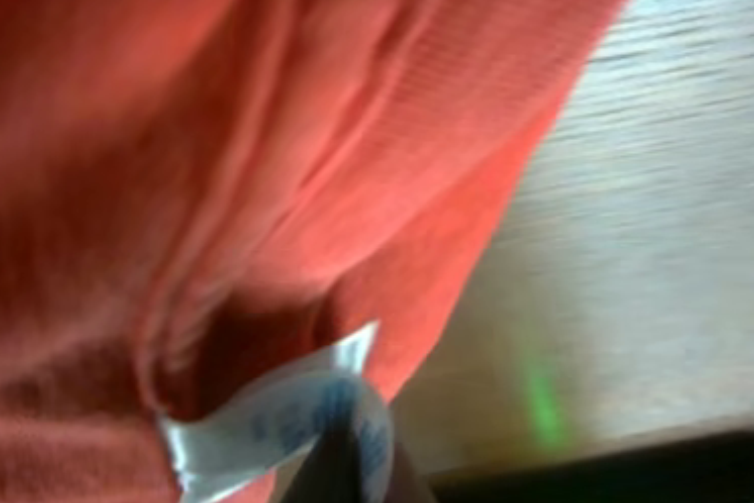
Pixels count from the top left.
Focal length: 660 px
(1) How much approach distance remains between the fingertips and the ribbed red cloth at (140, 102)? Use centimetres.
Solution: 1.2 cm.
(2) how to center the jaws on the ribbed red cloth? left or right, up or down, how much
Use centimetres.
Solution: Translate 2.8 cm left and 5.0 cm up.
